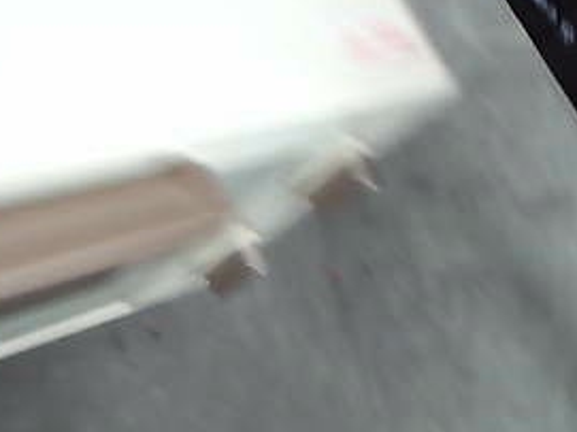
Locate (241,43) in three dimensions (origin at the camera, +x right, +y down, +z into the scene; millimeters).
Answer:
(-16, -56, 325)

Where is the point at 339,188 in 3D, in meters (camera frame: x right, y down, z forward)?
(0.021, -0.011, 0.407)

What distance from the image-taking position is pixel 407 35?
395mm

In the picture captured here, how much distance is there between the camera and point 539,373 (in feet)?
2.36

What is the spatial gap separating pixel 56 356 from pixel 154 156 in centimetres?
21.3

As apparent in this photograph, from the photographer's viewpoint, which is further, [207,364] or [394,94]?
[207,364]

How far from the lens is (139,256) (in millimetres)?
271

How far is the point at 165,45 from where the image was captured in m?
0.30

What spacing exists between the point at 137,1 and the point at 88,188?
0.07 m

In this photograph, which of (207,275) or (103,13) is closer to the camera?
(103,13)

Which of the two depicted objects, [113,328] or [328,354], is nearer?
[113,328]

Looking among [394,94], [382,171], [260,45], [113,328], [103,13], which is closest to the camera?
[103,13]

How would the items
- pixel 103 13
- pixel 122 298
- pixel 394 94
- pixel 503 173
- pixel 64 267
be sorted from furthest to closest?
1. pixel 503 173
2. pixel 122 298
3. pixel 394 94
4. pixel 103 13
5. pixel 64 267

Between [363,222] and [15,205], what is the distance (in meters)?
0.45

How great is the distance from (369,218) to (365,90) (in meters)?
0.33

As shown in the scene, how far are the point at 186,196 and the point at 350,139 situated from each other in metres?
0.12

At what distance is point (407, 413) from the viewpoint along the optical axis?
60.5 cm

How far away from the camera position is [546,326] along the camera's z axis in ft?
2.48

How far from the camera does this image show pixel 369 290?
2.122ft

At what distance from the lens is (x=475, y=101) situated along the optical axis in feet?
2.85

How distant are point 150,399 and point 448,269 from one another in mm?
300

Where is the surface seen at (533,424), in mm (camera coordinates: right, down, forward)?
(170, 146, 682)

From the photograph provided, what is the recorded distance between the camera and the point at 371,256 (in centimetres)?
66.6
